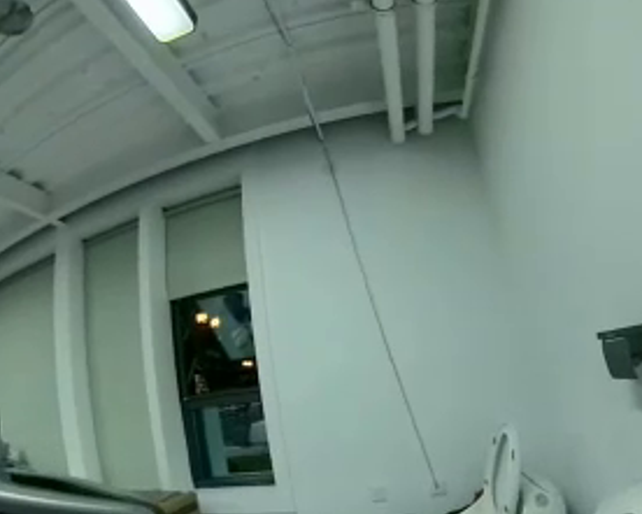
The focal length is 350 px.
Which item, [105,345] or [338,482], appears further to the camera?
[105,345]

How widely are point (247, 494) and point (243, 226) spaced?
1842 millimetres

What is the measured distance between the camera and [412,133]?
2.327 m

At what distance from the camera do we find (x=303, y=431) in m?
1.879

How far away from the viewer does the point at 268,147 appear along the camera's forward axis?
8.466ft

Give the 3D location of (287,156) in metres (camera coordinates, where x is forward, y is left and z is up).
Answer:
(2.510, 0.236, 0.693)

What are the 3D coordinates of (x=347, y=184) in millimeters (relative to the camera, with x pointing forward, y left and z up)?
(2313, -165, 466)

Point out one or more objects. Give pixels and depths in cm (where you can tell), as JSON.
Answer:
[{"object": "dark window", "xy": [217, 387]}, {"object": "egg-shaped toilet", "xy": [508, 501], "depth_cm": 84.5}]

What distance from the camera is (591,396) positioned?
0.951m

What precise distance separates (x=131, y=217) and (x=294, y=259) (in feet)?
5.116

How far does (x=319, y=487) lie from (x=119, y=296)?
216.0cm

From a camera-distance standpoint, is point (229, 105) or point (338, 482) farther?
point (229, 105)

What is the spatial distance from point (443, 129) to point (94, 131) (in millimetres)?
2358

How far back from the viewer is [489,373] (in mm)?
1710

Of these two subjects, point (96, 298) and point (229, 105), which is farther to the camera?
point (96, 298)

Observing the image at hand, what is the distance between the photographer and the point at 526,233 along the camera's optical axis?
151.5 cm

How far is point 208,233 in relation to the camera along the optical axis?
270.2 centimetres

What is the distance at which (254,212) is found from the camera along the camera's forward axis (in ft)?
7.957
